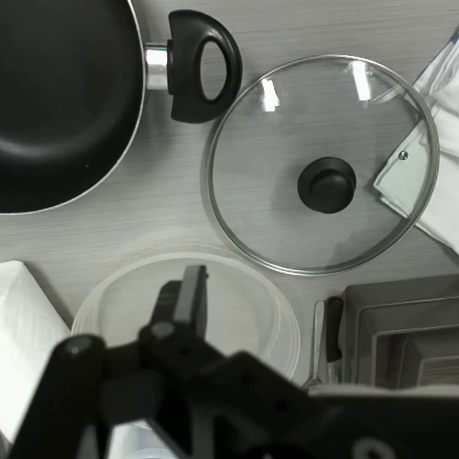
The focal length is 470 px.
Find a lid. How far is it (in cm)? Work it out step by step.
Pixel: (326, 166)
Endpoints: (239, 248), (405, 81)
Span in pixels = sqrt((405 - 239)^2 + (248 - 81)^2) = 235 px
Actual span ≈ 24.9 cm
Depth = focal length * actual span / span in pixels = 470 * 24.9 / 235 = 49.8 cm
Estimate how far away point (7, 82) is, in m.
0.45
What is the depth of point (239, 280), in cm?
56.0
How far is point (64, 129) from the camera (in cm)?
46.7
